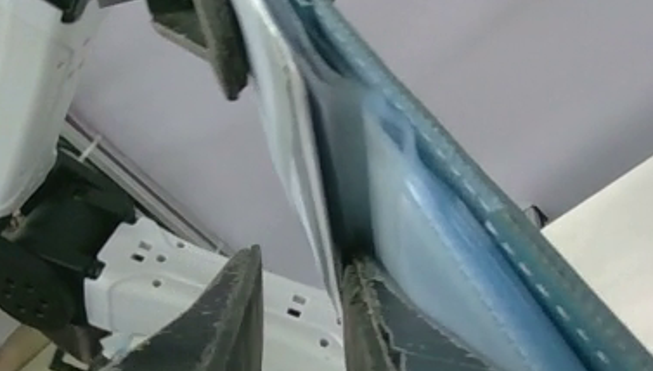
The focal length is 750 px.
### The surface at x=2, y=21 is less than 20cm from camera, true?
Nope

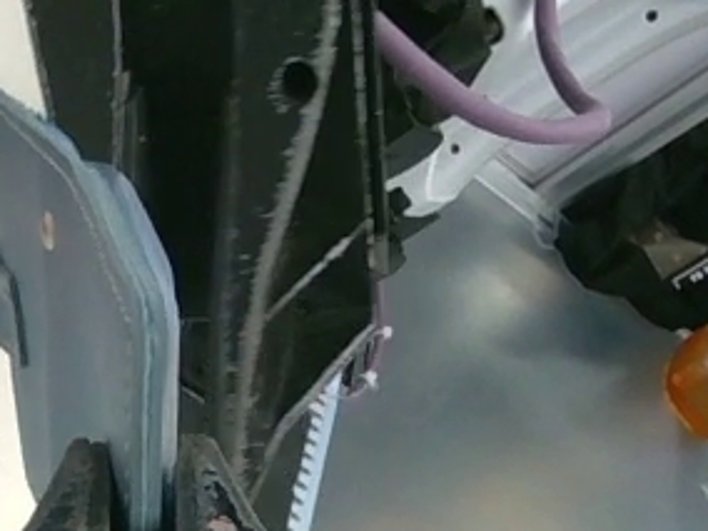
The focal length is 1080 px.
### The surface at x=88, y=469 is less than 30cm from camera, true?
Yep

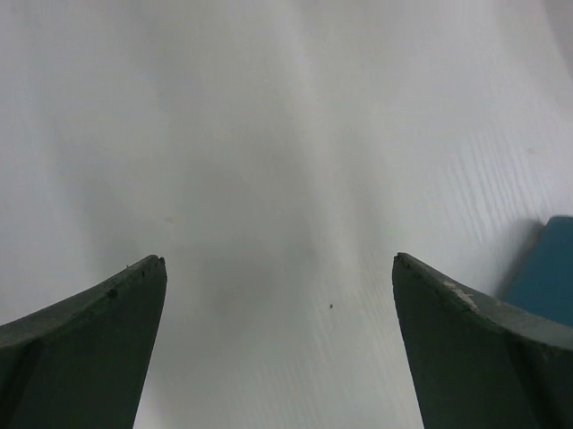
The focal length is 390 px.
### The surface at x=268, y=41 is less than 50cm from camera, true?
Yep

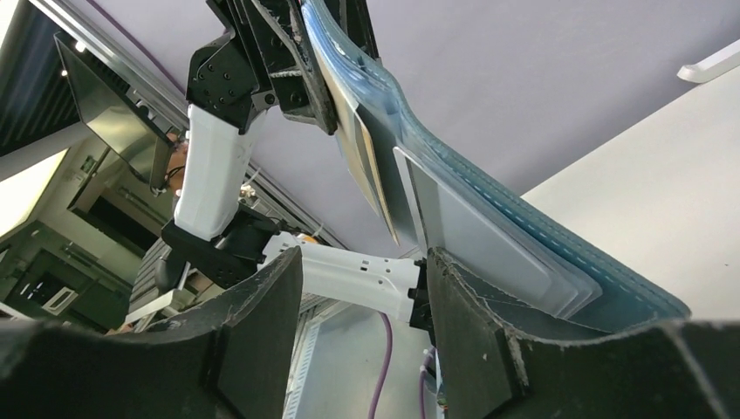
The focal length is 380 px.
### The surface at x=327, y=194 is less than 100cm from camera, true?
Yep

